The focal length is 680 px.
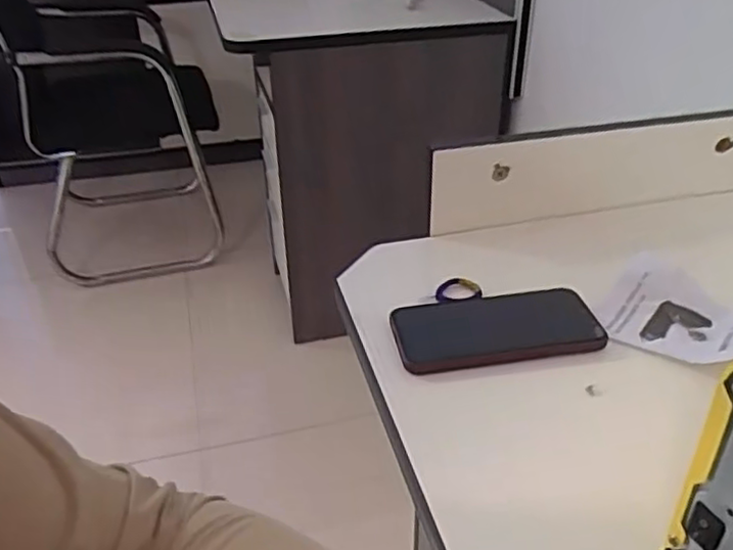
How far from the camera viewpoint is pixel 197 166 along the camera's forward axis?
243.2cm

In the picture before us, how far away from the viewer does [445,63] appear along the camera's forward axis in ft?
4.61

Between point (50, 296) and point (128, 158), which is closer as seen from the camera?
point (50, 296)

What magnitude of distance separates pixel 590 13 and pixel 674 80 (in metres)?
0.22

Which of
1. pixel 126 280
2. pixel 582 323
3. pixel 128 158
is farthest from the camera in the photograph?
pixel 128 158

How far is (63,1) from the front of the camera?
201.2cm

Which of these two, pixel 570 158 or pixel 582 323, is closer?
pixel 582 323

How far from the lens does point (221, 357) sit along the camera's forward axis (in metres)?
2.15

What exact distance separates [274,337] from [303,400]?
216mm

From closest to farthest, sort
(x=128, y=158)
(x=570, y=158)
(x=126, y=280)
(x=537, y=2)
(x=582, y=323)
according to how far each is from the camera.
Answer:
1. (x=582, y=323)
2. (x=570, y=158)
3. (x=537, y=2)
4. (x=126, y=280)
5. (x=128, y=158)

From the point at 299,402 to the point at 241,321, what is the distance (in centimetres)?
31.3

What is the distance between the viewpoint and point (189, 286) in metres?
2.15

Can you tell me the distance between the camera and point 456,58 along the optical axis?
1.41 meters

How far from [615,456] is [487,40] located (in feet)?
3.80

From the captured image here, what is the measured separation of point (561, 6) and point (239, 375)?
54.99 inches

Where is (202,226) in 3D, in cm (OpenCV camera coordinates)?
(-57.0, -16.9, 238.1)

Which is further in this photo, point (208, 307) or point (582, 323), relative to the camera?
point (208, 307)

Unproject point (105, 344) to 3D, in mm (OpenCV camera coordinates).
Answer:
(-802, 213, 2103)

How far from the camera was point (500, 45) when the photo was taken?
56.15 inches

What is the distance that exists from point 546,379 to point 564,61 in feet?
3.70

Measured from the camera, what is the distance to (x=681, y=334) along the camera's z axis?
1.806 ft

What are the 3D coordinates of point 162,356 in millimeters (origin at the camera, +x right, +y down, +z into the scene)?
(-638, 254, 2131)

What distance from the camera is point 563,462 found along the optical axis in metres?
0.45
